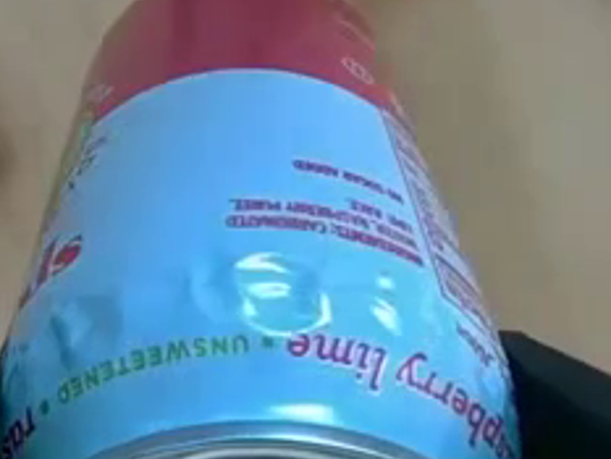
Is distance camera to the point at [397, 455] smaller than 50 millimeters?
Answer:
No
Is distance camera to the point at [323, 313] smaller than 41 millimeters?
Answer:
No
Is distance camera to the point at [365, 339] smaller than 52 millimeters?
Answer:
No
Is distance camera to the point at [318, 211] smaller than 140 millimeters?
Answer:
Yes
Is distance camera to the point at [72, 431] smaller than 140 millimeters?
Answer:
Yes
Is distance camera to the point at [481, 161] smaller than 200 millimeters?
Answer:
No
